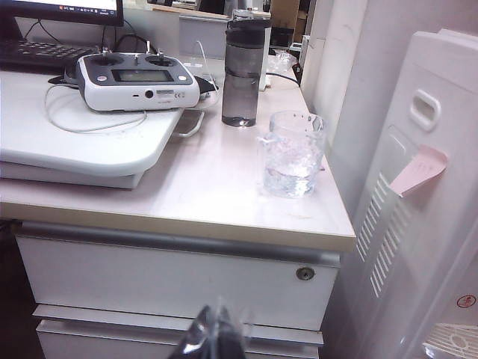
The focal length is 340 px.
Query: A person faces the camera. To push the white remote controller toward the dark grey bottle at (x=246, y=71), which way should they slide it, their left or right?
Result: left
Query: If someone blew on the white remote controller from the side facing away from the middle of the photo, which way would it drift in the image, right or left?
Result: right
